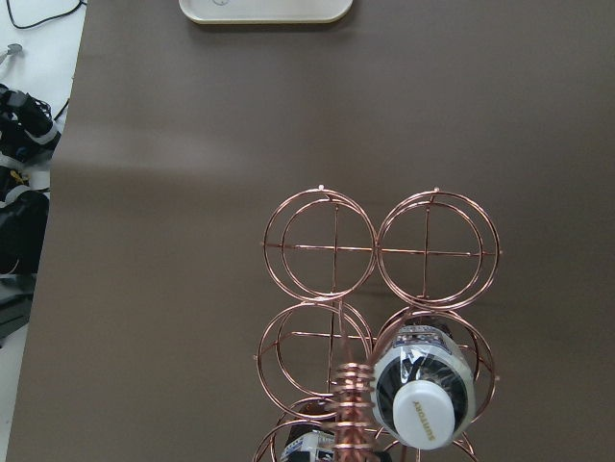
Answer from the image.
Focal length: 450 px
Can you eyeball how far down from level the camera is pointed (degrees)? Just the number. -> 79
